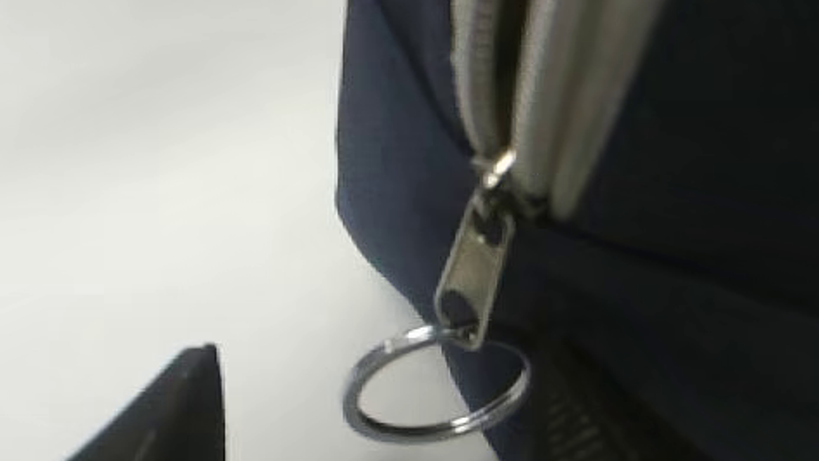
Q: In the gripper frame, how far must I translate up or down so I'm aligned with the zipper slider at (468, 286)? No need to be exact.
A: 19 millimeters up.
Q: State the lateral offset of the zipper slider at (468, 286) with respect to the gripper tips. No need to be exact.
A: 12 millimeters right.
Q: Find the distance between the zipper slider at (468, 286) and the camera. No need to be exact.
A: 113 millimeters.
